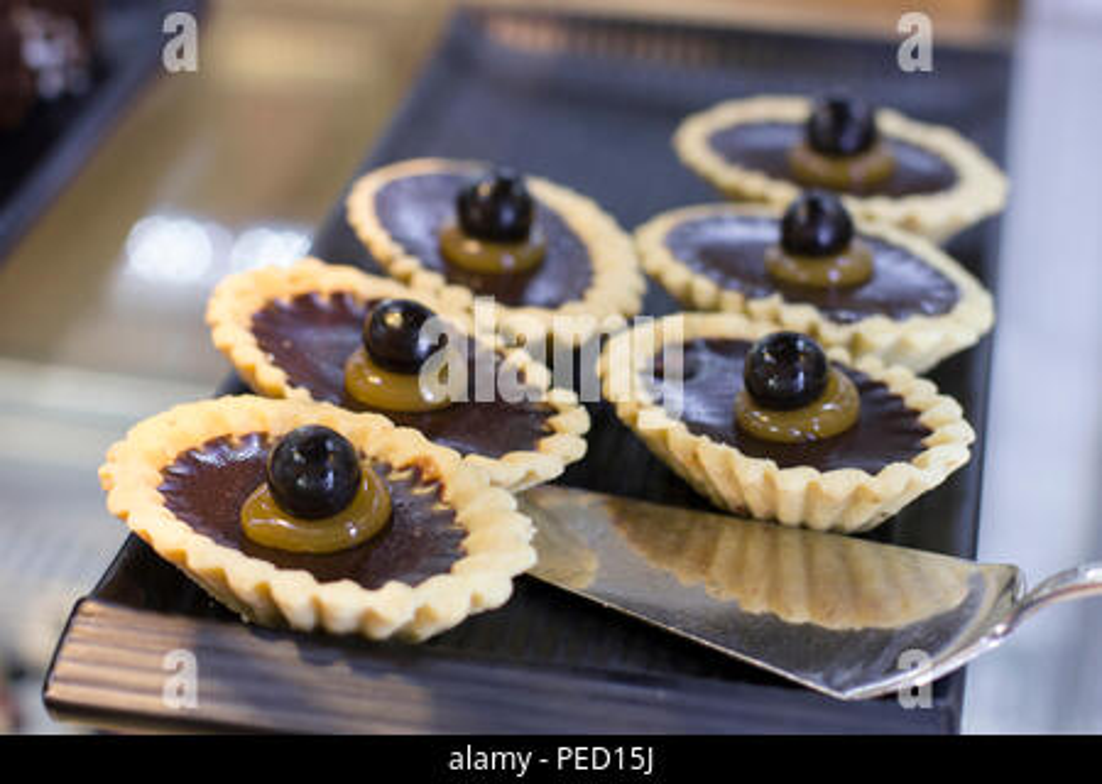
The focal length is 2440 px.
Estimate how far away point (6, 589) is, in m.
0.51
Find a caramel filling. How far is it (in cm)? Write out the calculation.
Location: (317, 530)
Edges: (243, 530), (388, 510)
Size in the image = sqrt((388 - 243)**2 + (530 - 510)**2) = 146 px
Real size ~ 2.4 cm
Depth = focal length * real size / size in the image = 2440 * 2.4 / 146 = 40.1 cm
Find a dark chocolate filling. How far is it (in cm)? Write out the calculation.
Location: (366, 564)
Edges: (162, 478), (464, 554)
Size in the image = sqrt((464 - 162)**2 + (554 - 478)**2) = 311 px
Real size ~ 5.3 cm
Depth = focal length * real size / size in the image = 2440 * 5.3 / 311 = 41.6 cm
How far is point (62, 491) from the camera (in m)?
0.52
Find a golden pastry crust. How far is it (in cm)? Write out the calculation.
Location: (297, 586)
Edges: (101, 469), (527, 567)
Size in the image = sqrt((527 - 101)**2 + (567 - 469)**2) = 437 px
Real size ~ 7.2 cm
Depth = focal length * real size / size in the image = 2440 * 7.2 / 437 = 40.2 cm
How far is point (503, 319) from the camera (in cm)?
49.5
